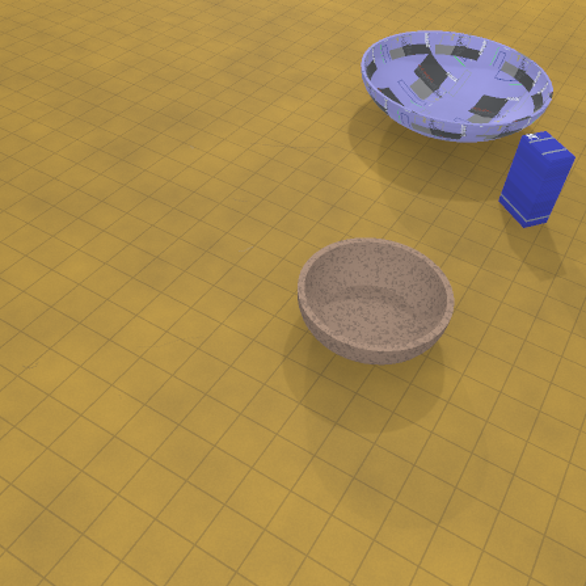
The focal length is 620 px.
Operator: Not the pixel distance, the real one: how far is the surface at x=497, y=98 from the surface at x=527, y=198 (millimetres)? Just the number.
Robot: 140
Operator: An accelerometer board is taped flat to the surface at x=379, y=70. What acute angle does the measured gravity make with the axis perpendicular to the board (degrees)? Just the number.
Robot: 46
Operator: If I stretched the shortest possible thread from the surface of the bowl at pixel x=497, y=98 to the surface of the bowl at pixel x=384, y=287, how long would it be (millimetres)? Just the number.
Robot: 117
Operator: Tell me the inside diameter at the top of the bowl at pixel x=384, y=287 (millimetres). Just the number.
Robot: 74
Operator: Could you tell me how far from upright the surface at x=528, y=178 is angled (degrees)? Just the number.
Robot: 0
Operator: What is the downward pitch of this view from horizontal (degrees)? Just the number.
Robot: 46
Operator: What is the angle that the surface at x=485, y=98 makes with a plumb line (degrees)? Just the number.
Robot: 62
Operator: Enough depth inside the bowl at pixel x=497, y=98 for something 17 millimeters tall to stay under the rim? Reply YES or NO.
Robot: YES
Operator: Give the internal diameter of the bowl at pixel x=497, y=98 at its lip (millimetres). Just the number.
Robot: 137
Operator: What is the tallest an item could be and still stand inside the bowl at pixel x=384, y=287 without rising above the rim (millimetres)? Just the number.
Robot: 23
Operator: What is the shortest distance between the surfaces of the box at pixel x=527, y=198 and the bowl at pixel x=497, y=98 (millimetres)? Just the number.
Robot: 31
